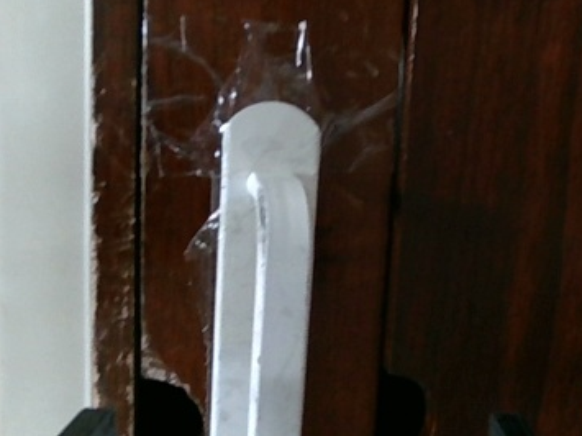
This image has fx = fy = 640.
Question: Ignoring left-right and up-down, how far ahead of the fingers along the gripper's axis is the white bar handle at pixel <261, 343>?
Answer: About 1.1 cm along the axis.

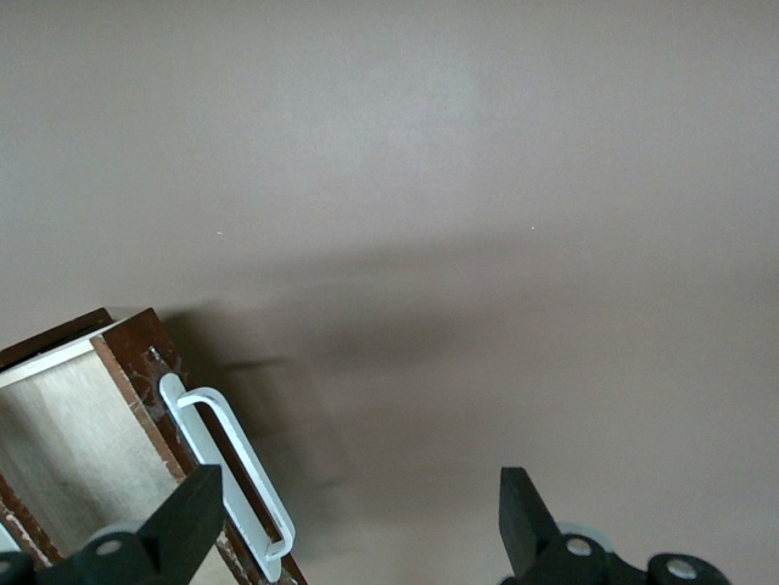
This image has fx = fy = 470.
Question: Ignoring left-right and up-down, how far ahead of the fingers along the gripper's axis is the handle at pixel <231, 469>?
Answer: About 25.3 cm along the axis.

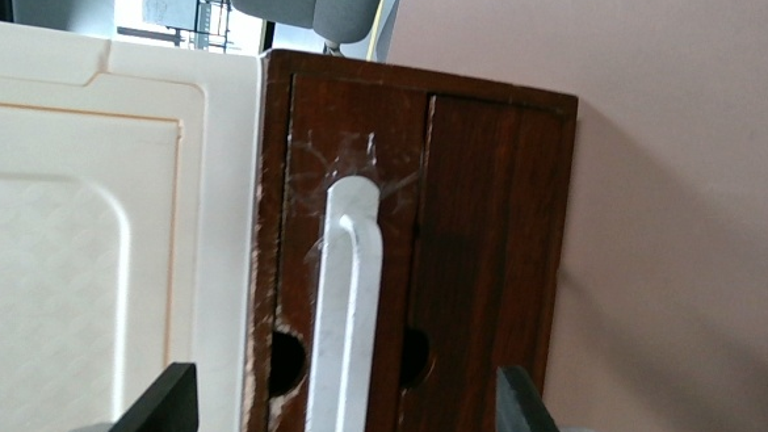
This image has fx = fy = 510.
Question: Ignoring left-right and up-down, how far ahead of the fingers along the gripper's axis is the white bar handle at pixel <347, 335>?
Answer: About 9.9 cm along the axis.

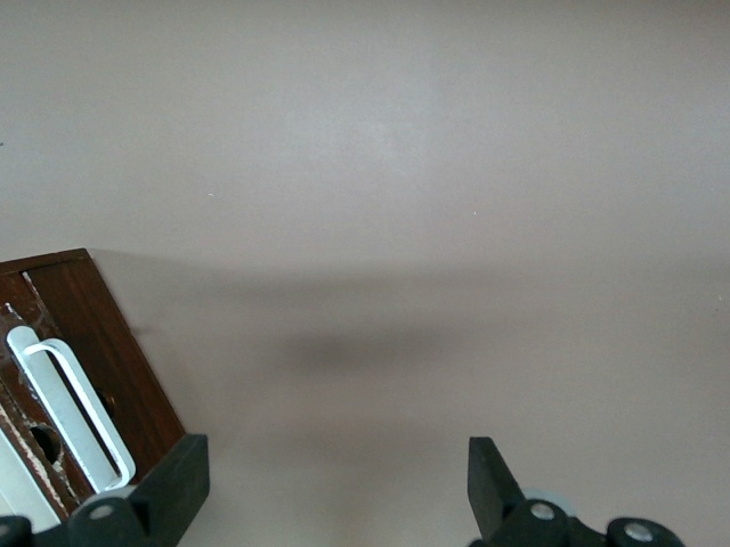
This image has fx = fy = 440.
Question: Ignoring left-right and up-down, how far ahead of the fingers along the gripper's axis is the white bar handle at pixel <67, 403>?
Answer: About 25.5 cm along the axis.

